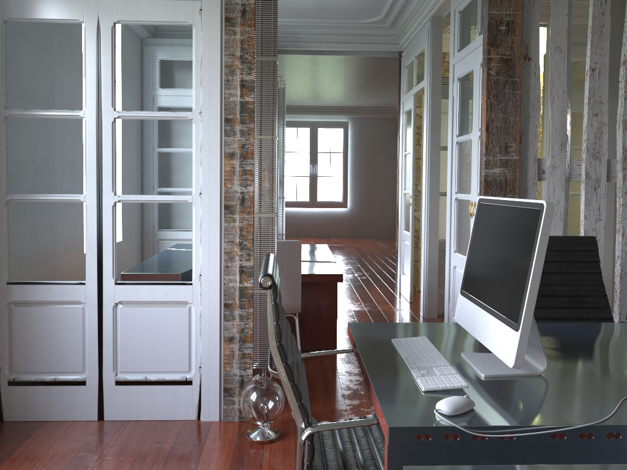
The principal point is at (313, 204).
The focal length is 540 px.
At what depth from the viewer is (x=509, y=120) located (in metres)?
2.74

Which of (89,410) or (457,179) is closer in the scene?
(89,410)

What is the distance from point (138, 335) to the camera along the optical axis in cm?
284

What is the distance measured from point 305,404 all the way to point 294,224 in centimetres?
1116

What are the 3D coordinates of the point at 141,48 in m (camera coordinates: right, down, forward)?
(-0.88, -0.80, 2.78)

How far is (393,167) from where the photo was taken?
494 inches

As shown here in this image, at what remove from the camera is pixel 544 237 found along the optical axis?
130 cm

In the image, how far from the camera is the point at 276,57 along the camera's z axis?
2.75 meters

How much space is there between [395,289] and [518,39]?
13.6ft

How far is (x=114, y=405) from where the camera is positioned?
9.30 ft

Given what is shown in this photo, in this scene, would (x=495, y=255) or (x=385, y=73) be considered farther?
(x=385, y=73)

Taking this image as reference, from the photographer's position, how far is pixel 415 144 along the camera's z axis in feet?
18.6

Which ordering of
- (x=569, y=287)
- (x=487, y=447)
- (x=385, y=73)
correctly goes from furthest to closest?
(x=385, y=73)
(x=569, y=287)
(x=487, y=447)

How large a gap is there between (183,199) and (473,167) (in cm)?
202

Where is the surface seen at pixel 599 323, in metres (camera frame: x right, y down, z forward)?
(1.08, 0.45, 2.05)

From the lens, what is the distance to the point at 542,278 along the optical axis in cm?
245

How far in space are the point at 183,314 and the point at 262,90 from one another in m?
1.23

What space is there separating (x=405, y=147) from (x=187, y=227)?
373cm

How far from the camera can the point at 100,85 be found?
277cm

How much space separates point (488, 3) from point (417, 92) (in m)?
2.79

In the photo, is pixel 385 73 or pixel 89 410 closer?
pixel 89 410

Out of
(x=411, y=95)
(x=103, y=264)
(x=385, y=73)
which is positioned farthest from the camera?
(x=385, y=73)

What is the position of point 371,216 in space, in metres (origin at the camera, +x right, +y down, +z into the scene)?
(1.36, 0.27, 12.58)
